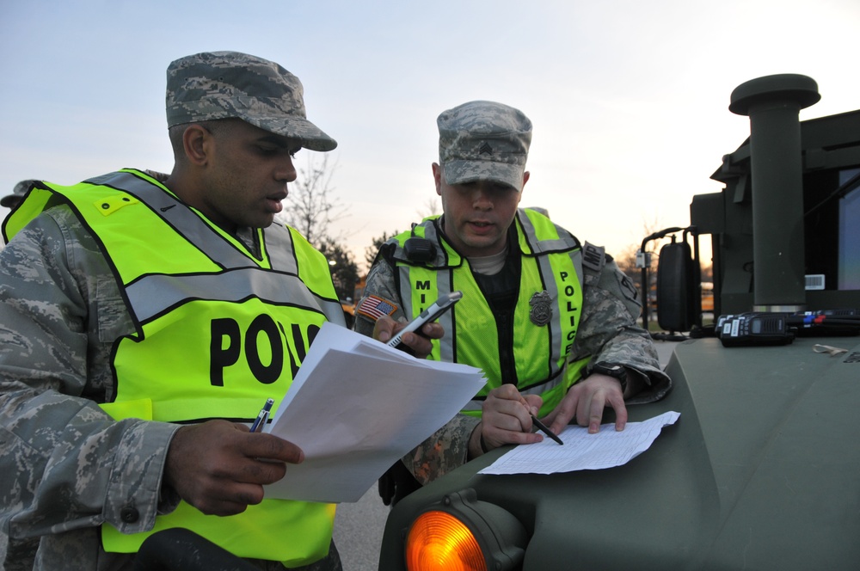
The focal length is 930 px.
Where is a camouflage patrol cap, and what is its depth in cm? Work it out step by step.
Position in the image: (241, 95)
Edge pixels: (167, 74), (335, 141)
Span in pixels = sqrt((335 - 167)^2 + (141 - 74)^2) = 181 px
Physical span: about 24.7 cm
Distance = focal length * physical span / span in pixels = 930 * 24.7 / 181 = 126.9 cm
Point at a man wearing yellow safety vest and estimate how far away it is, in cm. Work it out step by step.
Position in the image: (509, 303)
Edge pixels: (454, 107), (540, 438)
Span in pixels = sqrt((540 - 454)^2 + (438 - 107)^2) = 342 px
Physical span: about 55.8 cm
Distance = focal length * physical span / span in pixels = 930 * 55.8 / 342 = 151.7 cm
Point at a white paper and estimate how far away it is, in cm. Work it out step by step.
Position in the image: (362, 413)
Edge pixels: (266, 487), (465, 365)
Span in pixels = sqrt((465 - 266)^2 + (487 - 365)^2) = 233 px
Physical span: about 25.7 cm
Distance = focal length * physical span / span in pixels = 930 * 25.7 / 233 = 102.6 cm
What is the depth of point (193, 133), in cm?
125.8
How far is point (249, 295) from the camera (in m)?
1.20
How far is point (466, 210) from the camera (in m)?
1.53
